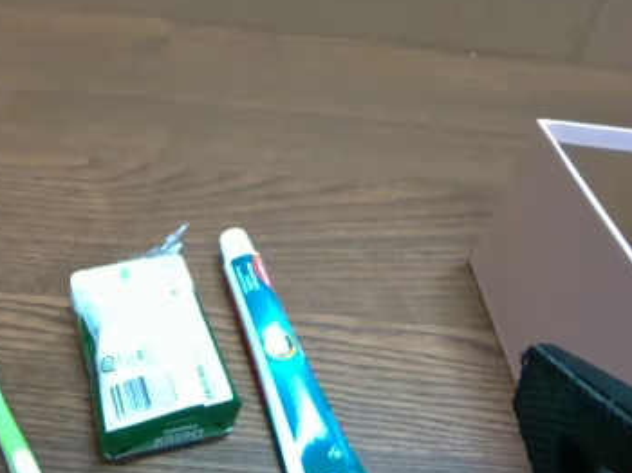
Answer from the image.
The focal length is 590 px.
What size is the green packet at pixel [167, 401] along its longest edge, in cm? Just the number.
8.6
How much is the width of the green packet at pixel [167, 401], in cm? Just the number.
5.5
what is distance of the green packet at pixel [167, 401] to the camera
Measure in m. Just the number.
0.229
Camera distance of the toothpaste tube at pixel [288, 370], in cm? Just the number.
26.0
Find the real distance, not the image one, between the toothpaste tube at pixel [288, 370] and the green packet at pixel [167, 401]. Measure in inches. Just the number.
2.3
